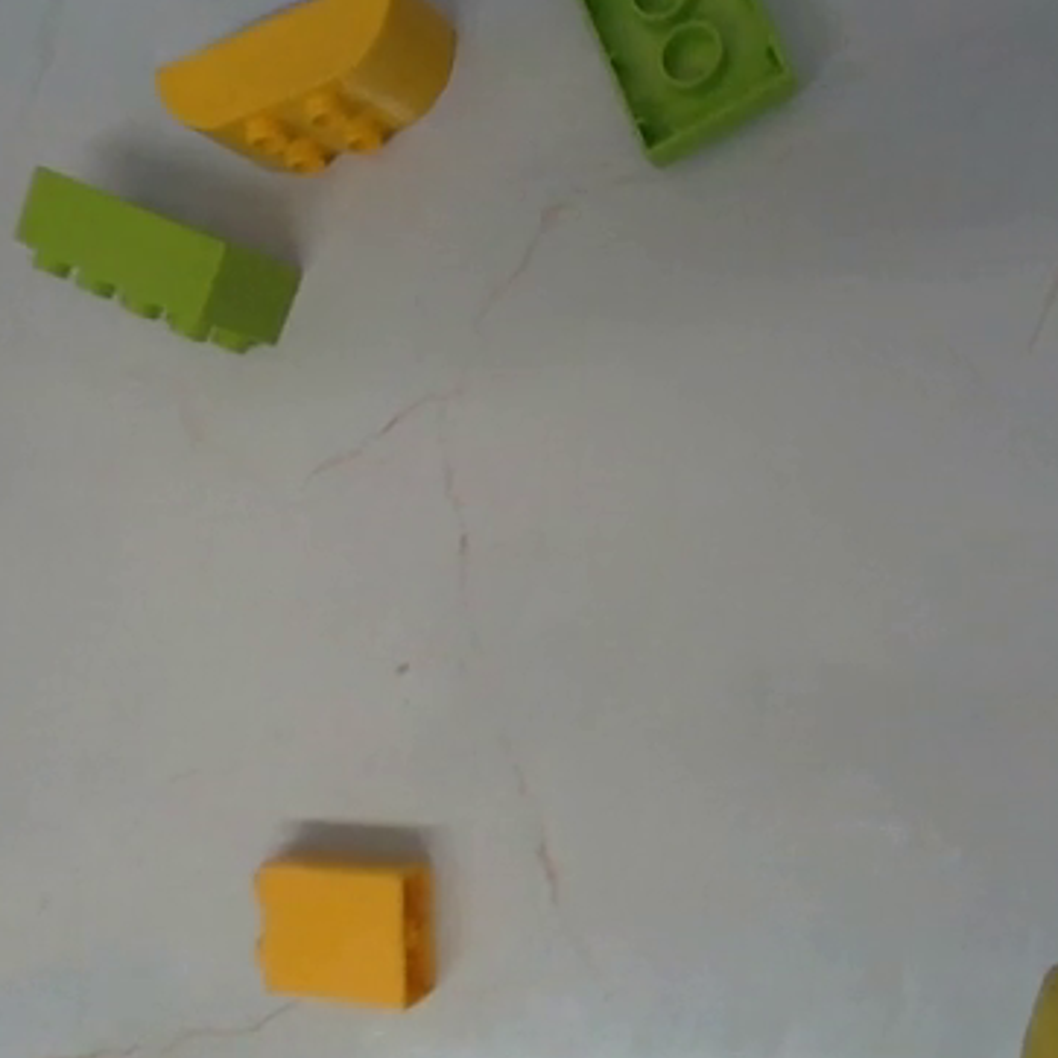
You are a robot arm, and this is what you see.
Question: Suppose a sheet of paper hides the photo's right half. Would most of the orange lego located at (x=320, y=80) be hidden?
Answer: no

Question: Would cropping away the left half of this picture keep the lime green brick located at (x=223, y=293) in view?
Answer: no

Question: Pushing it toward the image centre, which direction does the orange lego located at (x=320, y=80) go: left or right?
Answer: right

